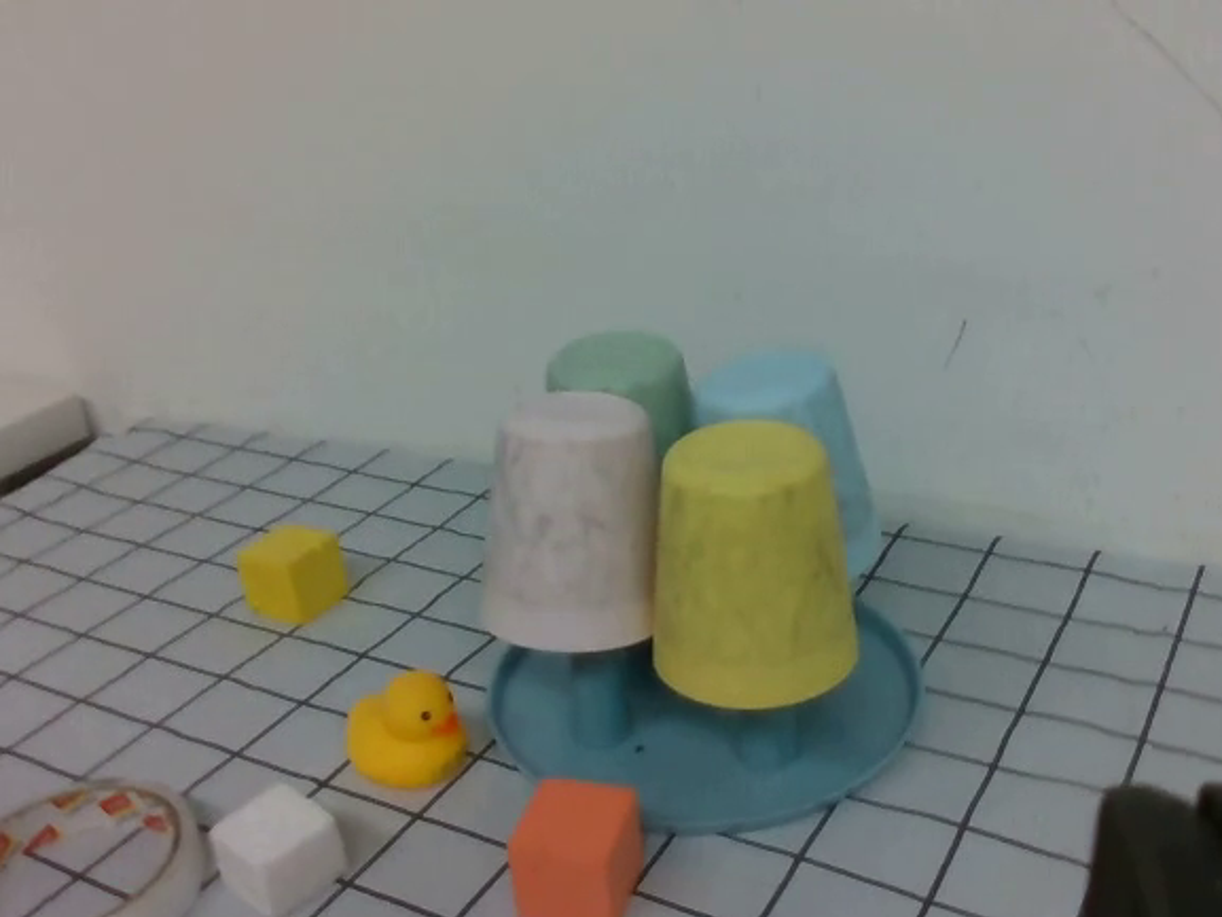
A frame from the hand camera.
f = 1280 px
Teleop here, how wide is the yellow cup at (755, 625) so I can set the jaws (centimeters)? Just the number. 5.9
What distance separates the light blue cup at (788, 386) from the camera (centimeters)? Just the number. 45.1
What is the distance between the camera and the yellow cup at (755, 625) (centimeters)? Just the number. 39.0
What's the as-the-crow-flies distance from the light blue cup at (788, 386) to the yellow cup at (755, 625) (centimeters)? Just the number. 10.2
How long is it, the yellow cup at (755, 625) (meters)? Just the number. 0.091
